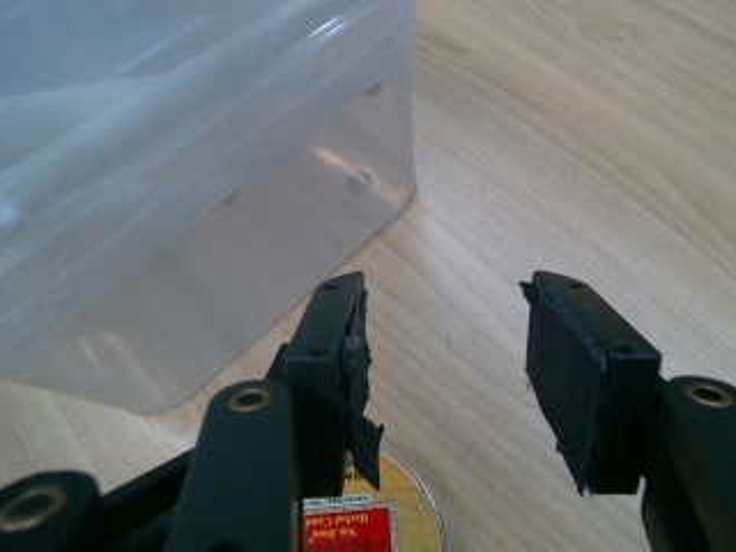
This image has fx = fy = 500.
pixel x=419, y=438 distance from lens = 19 cm
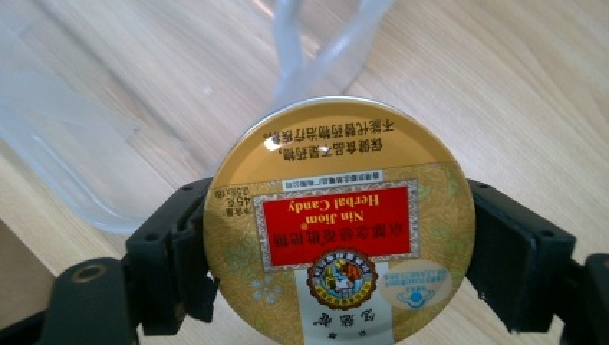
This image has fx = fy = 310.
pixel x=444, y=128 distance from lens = 22 cm
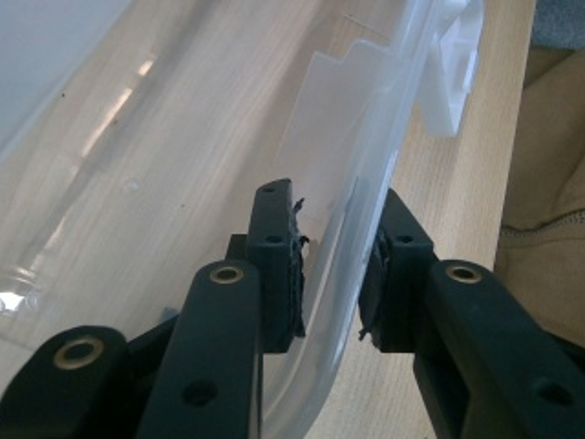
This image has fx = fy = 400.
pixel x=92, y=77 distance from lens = 18 cm
